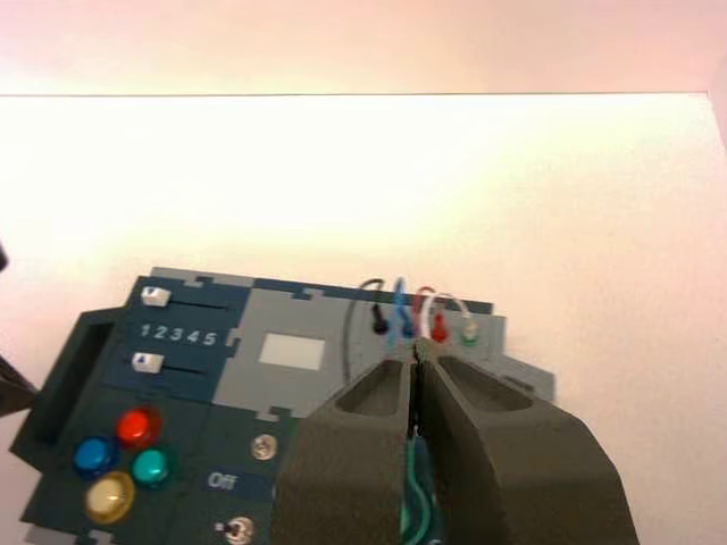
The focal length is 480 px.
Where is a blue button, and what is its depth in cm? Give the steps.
Location: (95, 454)
Endpoints: (74, 457), (116, 457)
Apparent size = 116 - 74 = 42 px
True size ≈ 3.0 cm
Depth = focal length · true size / apparent size = 480 · 3.0 / 42 = 34.3 cm
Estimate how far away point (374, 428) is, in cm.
8.1
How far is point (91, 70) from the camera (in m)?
0.671
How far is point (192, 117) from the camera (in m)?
0.659
